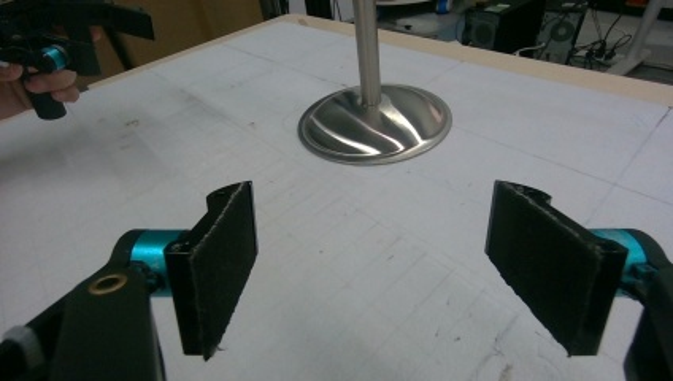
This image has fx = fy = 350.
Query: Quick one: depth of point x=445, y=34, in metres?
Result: Roughly 2.36 metres.
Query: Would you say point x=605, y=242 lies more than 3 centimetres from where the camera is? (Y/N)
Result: Y
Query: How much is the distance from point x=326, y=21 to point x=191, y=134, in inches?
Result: Straight line: 16 inches.
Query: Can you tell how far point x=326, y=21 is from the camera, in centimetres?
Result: It's about 66 centimetres away.
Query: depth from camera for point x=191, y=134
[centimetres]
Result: 36 centimetres or so.
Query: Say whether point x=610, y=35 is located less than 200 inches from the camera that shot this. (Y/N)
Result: Y
